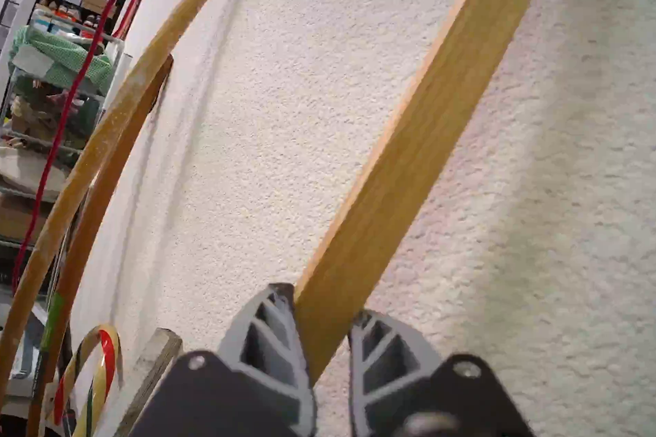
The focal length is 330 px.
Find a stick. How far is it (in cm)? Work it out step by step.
Position in the image: (435, 121)
Edges: (400, 102), (460, 135)
Size in pixels = √((460 − 400)² + (135 − 102)²) = 68 px
Real size ≈ 2.2 cm
Depth = focal length × real size / size in pixels = 330 × 2.2 / 68 = 10.7 cm
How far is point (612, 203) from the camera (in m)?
0.09
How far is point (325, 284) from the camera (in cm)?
10.8
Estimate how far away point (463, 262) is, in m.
0.13
